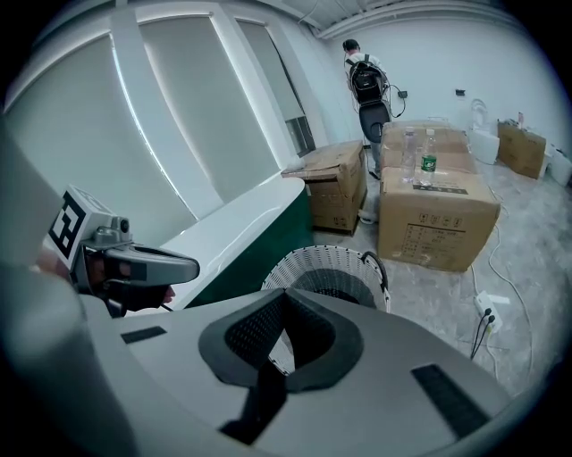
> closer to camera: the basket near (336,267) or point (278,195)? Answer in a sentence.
Comparing the basket near (336,267) and point (278,195), the smaller distance from the camera belongs to the basket near (336,267).
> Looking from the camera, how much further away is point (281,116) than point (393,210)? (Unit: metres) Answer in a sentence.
The difference in camera distance, point (281,116) minus point (393,210), is 0.61 metres.
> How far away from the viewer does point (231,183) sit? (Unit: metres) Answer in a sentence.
The distance from the camera to point (231,183) is 1.08 metres.
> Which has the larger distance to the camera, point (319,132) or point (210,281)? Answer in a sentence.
Of point (319,132) and point (210,281), the camera is farther from point (319,132).
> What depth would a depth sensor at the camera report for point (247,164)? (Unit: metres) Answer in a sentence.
Judging by eye, point (247,164) is 1.16 metres from the camera.
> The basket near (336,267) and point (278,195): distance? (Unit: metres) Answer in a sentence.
Between the basket near (336,267) and point (278,195), the distance is 0.43 metres.
